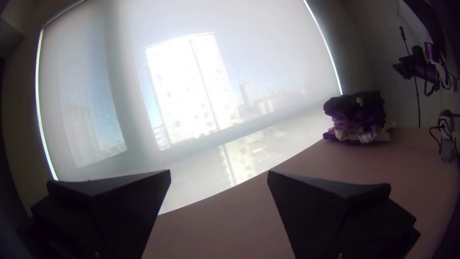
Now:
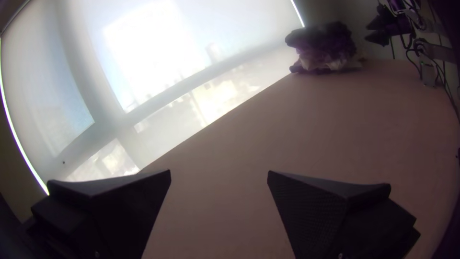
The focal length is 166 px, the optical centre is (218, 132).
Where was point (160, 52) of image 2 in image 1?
[203, 100]
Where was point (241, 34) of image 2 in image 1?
[282, 93]
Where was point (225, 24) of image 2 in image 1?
[268, 81]
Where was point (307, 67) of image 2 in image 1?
[339, 137]
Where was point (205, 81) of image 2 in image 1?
[240, 137]
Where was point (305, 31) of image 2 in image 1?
[343, 100]
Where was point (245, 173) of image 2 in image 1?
[268, 245]
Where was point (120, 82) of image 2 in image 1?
[160, 121]
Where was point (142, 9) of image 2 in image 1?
[192, 51]
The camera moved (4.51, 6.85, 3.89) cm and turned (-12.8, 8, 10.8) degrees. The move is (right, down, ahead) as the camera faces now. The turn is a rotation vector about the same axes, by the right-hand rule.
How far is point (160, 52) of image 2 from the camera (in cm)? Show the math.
Same point in image 1: (203, 100)
Lens distortion: too large to triangulate
Depth ≈ 59.1 cm
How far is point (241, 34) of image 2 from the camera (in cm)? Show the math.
Same point in image 1: (282, 93)
Lens distortion: too large to triangulate
Depth ≈ 72.9 cm
